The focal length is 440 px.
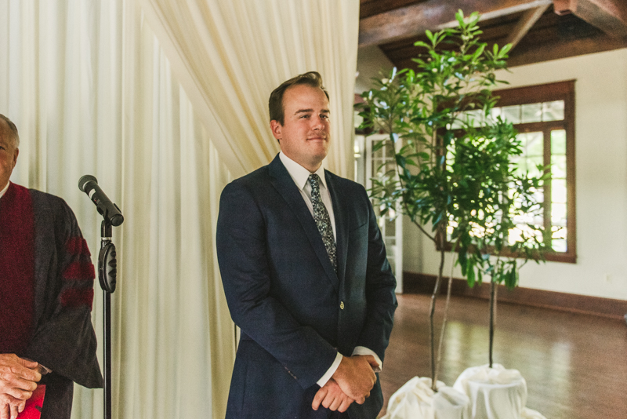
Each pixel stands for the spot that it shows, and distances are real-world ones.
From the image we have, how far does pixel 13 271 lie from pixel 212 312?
0.77 m

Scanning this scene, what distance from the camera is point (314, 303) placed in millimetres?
1321

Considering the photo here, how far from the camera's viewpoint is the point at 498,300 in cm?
583

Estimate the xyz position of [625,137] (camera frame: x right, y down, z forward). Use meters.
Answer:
(3.56, -0.82, 5.01)

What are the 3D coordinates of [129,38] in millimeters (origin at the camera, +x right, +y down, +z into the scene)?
(-648, -601, 1545)

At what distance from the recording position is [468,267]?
2734 mm

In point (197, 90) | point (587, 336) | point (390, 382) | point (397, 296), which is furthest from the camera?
point (397, 296)

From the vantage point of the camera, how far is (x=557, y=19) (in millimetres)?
5293

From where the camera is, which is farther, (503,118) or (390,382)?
(503,118)

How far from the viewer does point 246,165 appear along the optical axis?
1.72m

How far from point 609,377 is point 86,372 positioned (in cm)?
381

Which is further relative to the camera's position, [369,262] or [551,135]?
[551,135]

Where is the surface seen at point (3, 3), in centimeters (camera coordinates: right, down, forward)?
(-94, -62, 133)

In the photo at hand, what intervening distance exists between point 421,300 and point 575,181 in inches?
95.7

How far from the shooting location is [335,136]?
82.7 inches

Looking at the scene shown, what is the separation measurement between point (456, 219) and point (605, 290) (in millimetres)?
3796

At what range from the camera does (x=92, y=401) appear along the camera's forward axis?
4.72ft

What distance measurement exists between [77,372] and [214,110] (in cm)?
95

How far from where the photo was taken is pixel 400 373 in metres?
3.53

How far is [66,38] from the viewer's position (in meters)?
1.44

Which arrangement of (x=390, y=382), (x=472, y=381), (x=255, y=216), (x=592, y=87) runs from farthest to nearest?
1. (x=592, y=87)
2. (x=390, y=382)
3. (x=472, y=381)
4. (x=255, y=216)

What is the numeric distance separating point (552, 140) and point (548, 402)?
3665 mm

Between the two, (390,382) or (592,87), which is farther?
(592,87)
